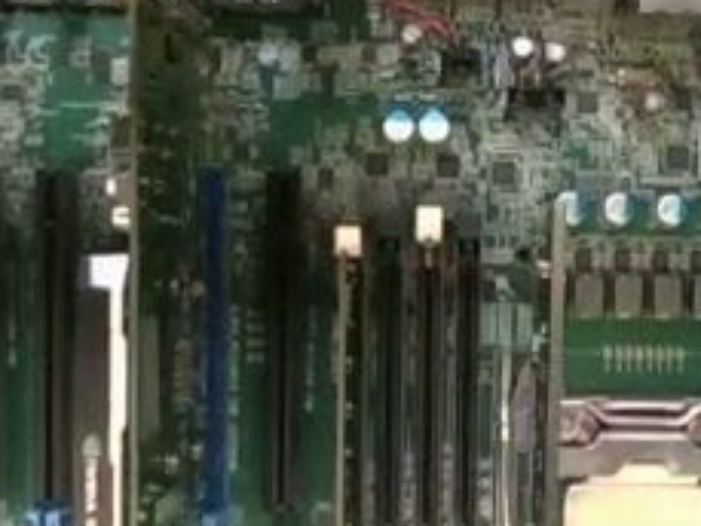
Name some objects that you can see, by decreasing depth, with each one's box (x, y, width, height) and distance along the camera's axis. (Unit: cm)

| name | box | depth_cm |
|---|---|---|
| black RAM slot | [263, 168, 43, 346] | 31.7 |
| black RAM slot | [37, 171, 43, 334] | 31.4 |

